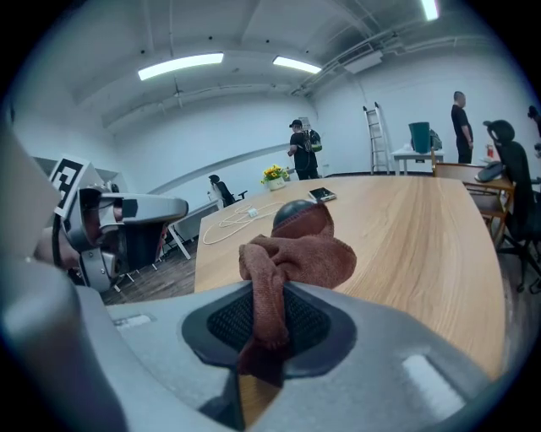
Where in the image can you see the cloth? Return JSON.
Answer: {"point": [269, 313]}
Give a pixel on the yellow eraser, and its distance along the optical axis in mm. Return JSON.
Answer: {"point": null, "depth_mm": null}
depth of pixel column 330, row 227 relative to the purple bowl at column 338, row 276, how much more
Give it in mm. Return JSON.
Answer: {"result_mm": null}
